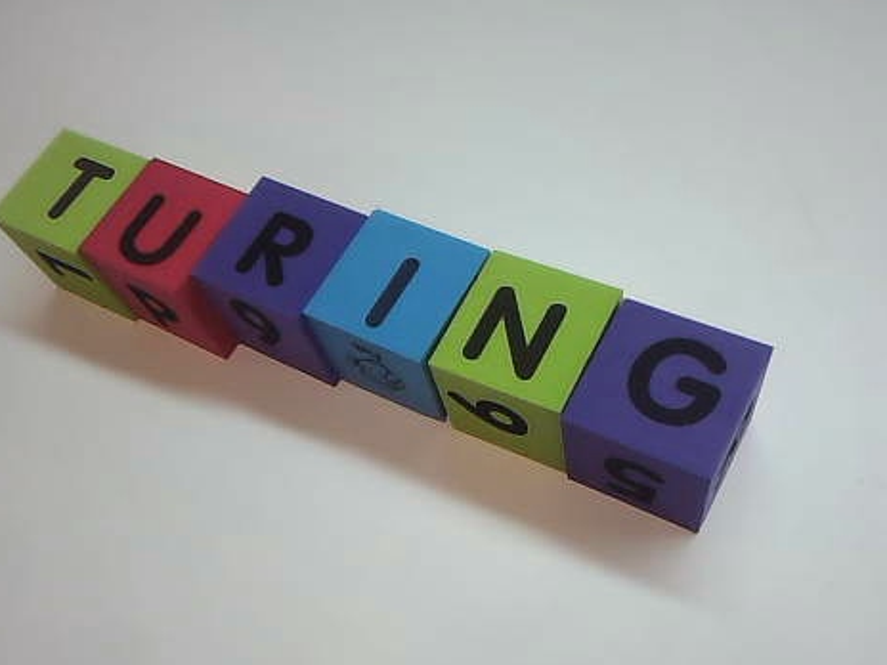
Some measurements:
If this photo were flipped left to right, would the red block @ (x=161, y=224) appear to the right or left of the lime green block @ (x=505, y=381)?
right
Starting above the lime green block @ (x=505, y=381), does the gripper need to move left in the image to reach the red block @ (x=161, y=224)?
yes
